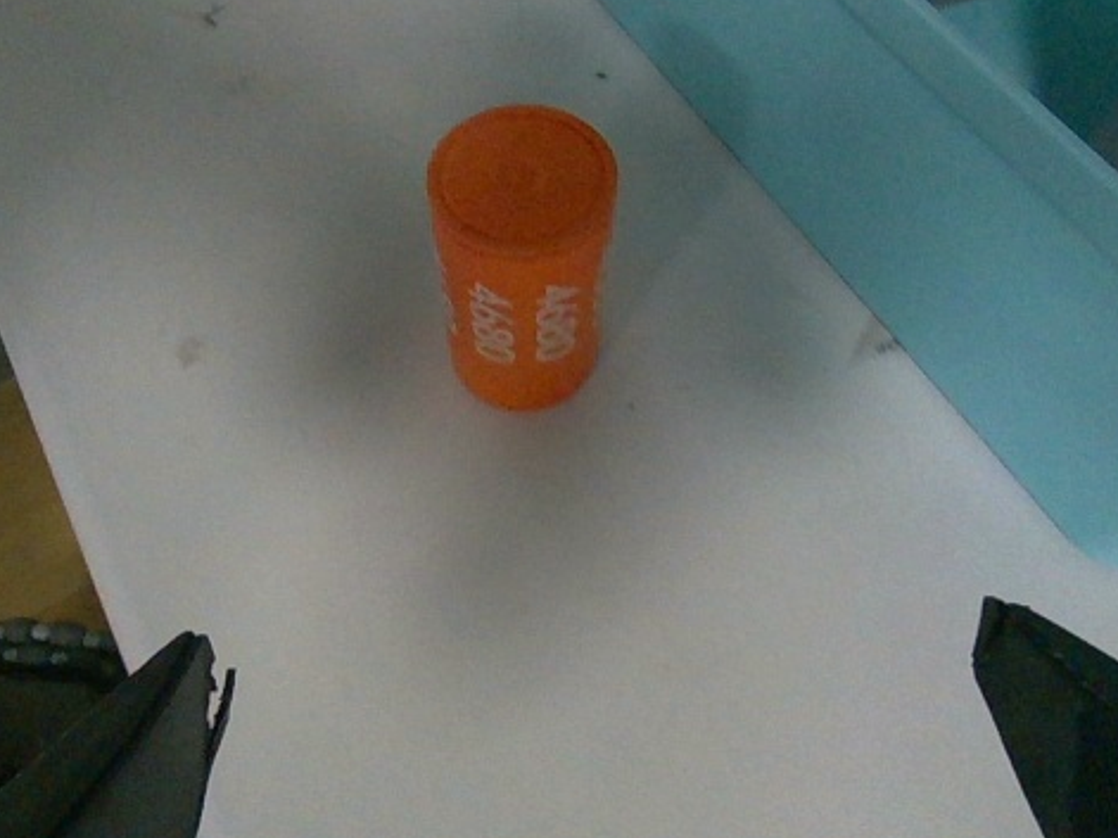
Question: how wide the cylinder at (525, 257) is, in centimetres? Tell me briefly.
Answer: Edge to edge, the cylinder at (525, 257) spans 4.0 centimetres.

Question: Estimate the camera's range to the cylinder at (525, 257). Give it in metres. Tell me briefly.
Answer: In this image, the depth of the cylinder at (525, 257) is roughly 0.215 metres.

